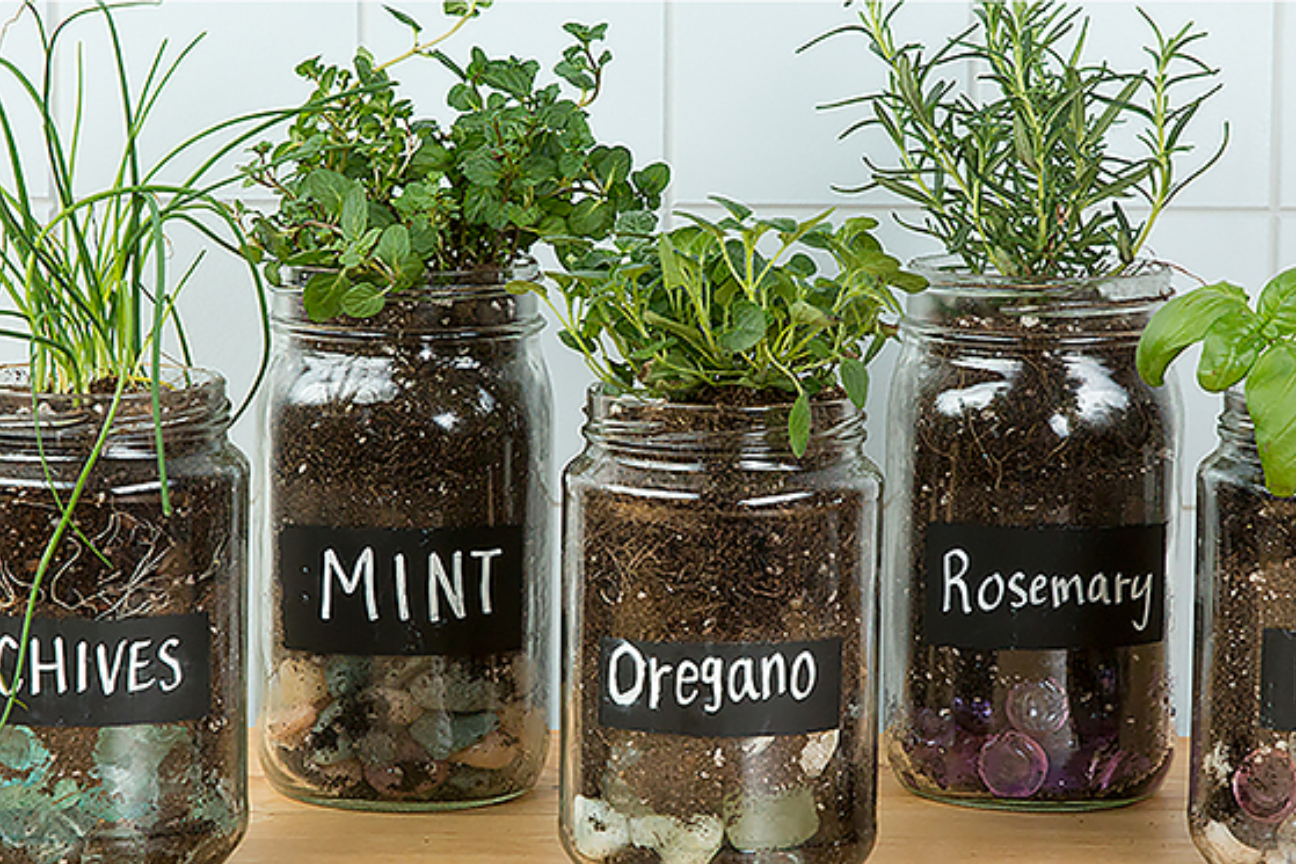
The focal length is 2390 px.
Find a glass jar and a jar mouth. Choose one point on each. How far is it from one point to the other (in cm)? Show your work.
Glass jar: at (1028, 543), depth ≈ 76.2 cm
Jar mouth: at (715, 425), depth ≈ 67.5 cm
Gap across the image ≈ 10.6 cm
Depth gap = 76.2 - 67.5 = 8.7 cm
Distance = √(gap across the image² + depth gap²) = √(10.6² + 8.7²) = 13.7 cm
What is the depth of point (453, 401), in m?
0.761
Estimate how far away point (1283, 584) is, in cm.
68.2
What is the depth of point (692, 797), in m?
0.673
